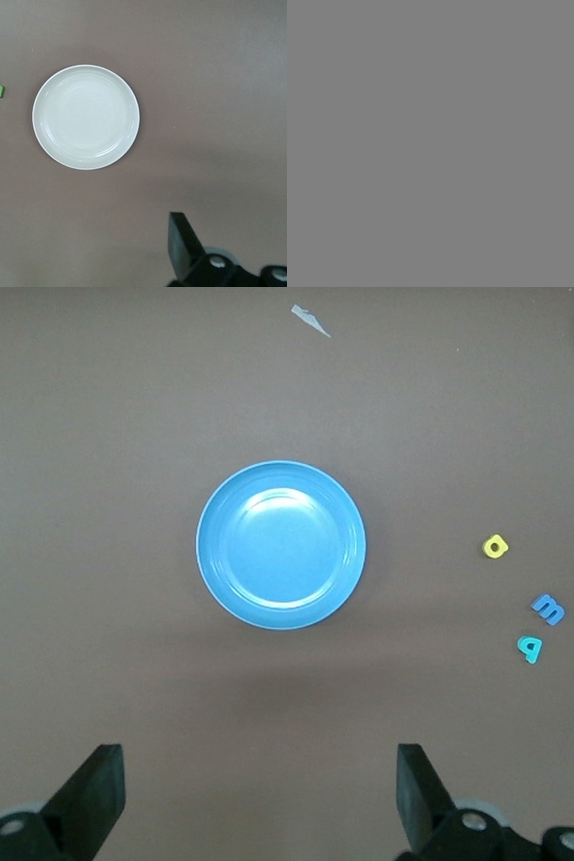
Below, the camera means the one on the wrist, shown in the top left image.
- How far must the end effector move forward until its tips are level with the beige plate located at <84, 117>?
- ~40.8 centimeters
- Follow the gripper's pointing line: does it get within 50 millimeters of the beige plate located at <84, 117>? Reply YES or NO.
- YES
